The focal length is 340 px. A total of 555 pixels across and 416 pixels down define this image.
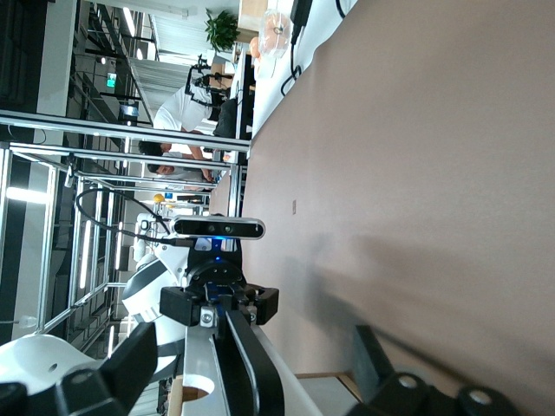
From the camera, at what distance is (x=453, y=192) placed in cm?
26.5

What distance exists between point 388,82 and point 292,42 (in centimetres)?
47.3

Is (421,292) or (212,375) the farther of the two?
(421,292)

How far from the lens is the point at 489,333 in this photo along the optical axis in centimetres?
22.3

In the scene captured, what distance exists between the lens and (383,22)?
0.388 m

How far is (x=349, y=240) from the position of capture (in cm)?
43.2

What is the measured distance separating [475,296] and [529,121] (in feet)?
0.399

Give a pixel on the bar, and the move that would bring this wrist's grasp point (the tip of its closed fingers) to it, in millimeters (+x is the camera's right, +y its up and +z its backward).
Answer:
(247, 355), offset (-9, -28, -37)

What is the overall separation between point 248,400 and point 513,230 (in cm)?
19.8

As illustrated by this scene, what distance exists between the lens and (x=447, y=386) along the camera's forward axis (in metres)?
0.256

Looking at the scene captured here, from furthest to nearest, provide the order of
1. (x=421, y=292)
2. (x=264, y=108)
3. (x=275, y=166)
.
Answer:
(x=264, y=108)
(x=275, y=166)
(x=421, y=292)

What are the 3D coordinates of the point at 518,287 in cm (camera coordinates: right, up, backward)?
(14.8, -4.8, -20.6)

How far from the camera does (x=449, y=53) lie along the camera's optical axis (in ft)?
0.919

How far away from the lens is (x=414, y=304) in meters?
0.300

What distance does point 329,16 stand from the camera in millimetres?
560

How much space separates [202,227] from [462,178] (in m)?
0.269

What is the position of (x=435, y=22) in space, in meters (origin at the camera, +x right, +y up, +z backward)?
(0.141, 0.170, -0.300)

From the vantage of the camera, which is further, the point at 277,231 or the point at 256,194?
the point at 256,194
